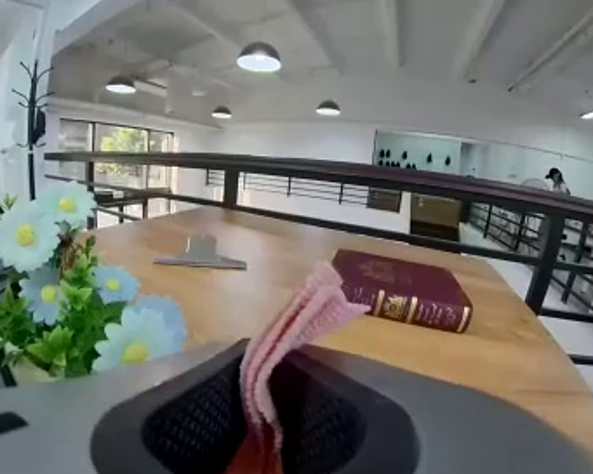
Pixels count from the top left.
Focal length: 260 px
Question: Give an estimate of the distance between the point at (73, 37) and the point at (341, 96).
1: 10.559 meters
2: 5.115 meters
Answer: 2: 5.115 meters

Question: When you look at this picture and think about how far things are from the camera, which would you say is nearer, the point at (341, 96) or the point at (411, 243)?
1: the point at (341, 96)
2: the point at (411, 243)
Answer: 2: the point at (411, 243)

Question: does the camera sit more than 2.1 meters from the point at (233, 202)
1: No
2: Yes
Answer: 1: No

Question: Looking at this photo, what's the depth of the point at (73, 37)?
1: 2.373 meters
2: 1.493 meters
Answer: 2: 1.493 meters

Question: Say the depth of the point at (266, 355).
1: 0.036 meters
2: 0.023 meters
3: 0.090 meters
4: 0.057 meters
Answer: 3: 0.090 meters

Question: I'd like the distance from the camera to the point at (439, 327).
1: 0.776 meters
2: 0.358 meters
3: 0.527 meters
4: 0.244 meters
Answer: 2: 0.358 meters

